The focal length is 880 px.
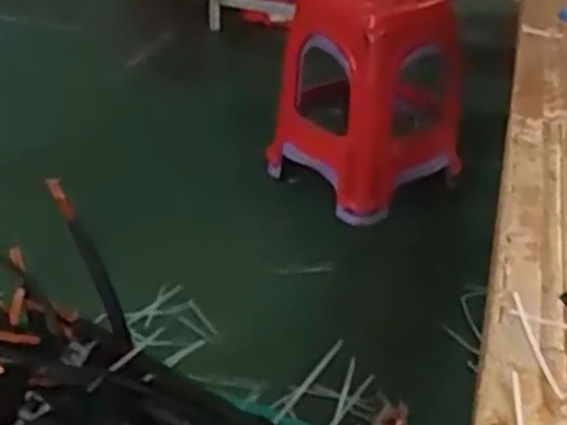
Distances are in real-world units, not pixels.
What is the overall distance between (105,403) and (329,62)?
1173 millimetres

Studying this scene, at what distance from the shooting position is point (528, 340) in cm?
58.0

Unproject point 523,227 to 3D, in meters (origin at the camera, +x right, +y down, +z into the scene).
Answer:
(0.198, 0.012, 0.706)

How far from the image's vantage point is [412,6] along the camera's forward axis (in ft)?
6.146

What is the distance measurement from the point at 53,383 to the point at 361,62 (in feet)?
3.763

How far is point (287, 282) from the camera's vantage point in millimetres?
1705

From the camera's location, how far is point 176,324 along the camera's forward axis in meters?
1.566

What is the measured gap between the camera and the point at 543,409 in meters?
0.523

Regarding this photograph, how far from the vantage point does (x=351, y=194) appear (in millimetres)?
1949

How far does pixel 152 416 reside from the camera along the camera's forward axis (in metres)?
0.949

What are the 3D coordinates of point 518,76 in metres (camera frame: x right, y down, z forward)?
(0.269, -0.158, 0.981)

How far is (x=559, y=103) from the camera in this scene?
927mm

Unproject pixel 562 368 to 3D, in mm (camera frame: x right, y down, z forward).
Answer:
(183, 104, 558)

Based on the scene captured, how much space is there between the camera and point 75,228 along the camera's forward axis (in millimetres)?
1014
